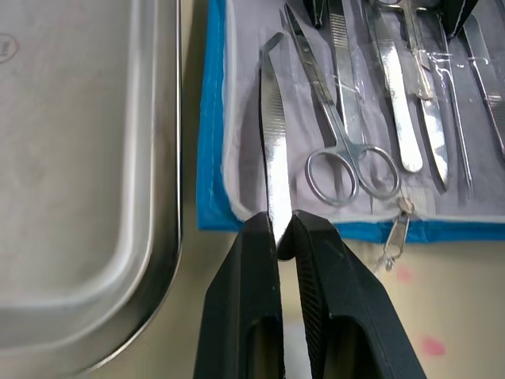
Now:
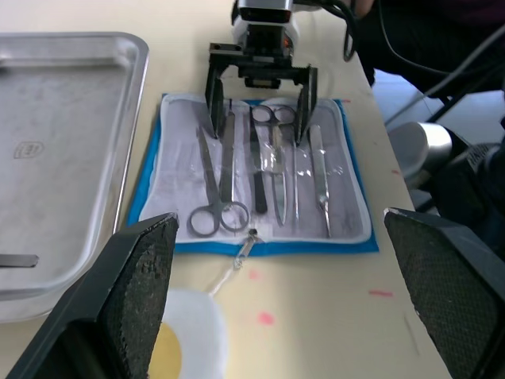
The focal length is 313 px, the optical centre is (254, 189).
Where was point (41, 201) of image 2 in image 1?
[33, 141]
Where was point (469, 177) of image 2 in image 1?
out of view
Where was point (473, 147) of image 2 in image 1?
out of view
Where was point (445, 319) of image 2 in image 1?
on the gripper
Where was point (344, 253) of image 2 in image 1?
out of view
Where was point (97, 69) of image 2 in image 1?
out of view
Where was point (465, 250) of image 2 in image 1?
on the gripper
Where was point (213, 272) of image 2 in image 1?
hidden
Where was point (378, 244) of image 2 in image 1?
out of view
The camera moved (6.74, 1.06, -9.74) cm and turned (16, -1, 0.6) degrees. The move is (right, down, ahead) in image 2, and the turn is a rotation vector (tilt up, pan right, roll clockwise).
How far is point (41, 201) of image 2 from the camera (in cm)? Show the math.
Same point in image 1: (33, 141)
Lens distortion: small
Without the rotation = (33, 141) rotated by (-16, 1, -0.6) degrees = (42, 231)
Shift in y = 231 − 201 = 30 px
Pixels from centre = 231 − 189 = 42 px
Depth = (focal length × move down − pixels from centre × move ahead) / shift = (313 × 1.06 − 42 × (-9.74)) / 30 = (331.78 − (-409.08)) / 30 = 740.86 / 30 = 24.7 cm
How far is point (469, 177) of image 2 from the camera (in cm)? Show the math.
Same point in image 1: out of view, so can't triangulate
Estimated depth ≈ 36.8 cm
